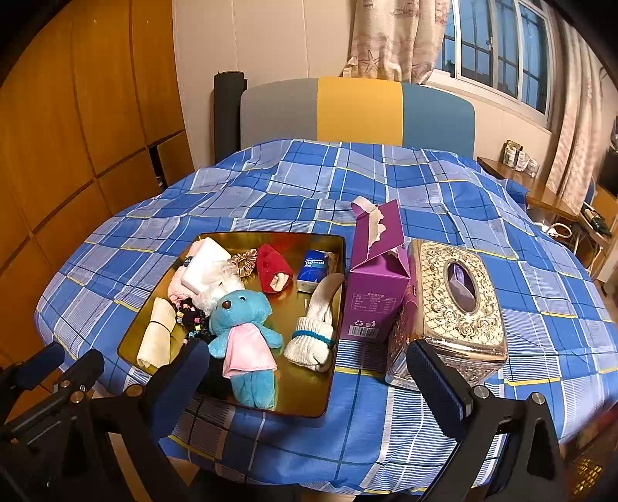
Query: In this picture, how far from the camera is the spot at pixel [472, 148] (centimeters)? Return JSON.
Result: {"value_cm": 81.2}
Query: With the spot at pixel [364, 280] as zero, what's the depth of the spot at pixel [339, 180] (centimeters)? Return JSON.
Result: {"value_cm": 45.0}
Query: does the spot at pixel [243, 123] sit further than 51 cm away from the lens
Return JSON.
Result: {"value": true}
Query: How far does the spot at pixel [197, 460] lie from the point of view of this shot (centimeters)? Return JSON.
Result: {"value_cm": 19.4}
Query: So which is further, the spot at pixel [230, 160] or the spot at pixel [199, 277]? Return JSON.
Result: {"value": "spot at pixel [230, 160]"}
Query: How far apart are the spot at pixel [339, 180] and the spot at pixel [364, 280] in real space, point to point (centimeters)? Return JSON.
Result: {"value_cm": 53.0}
